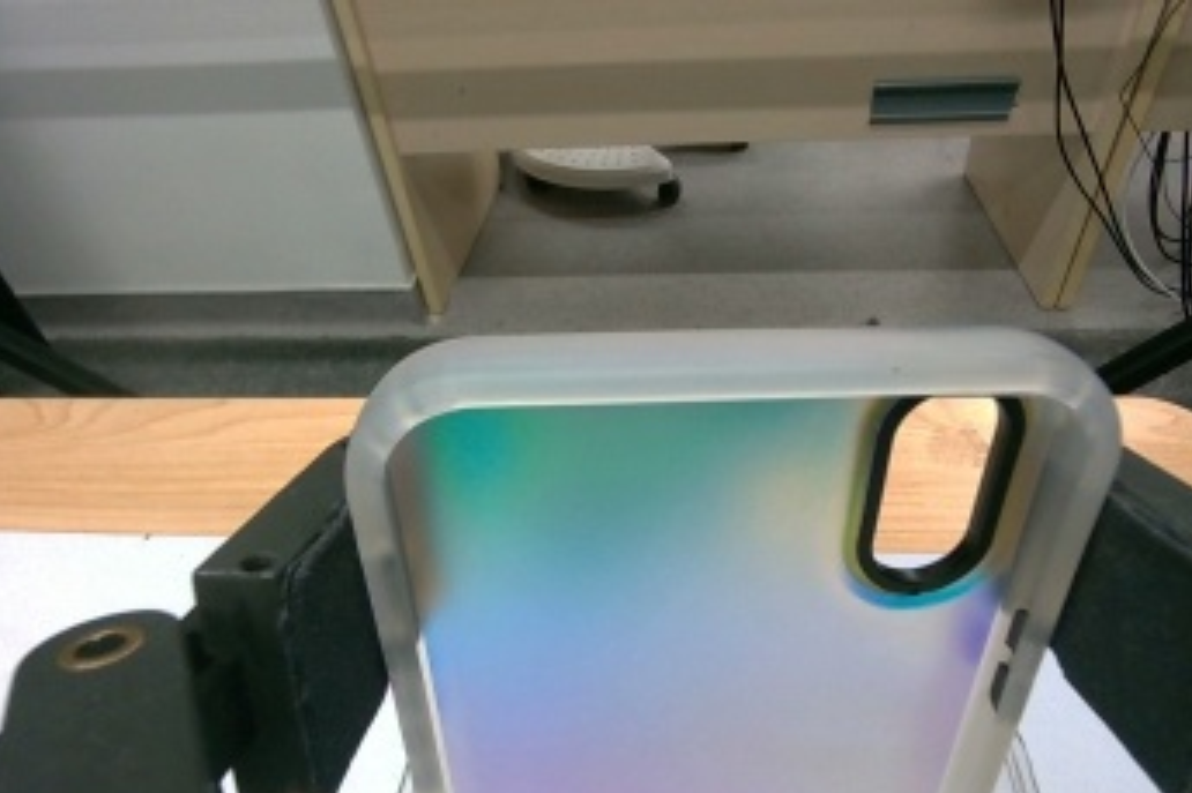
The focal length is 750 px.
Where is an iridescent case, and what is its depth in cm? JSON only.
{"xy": [673, 666], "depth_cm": 8.4}
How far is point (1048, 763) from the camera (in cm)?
18.8
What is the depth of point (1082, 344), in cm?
131.5
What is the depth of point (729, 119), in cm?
119.4
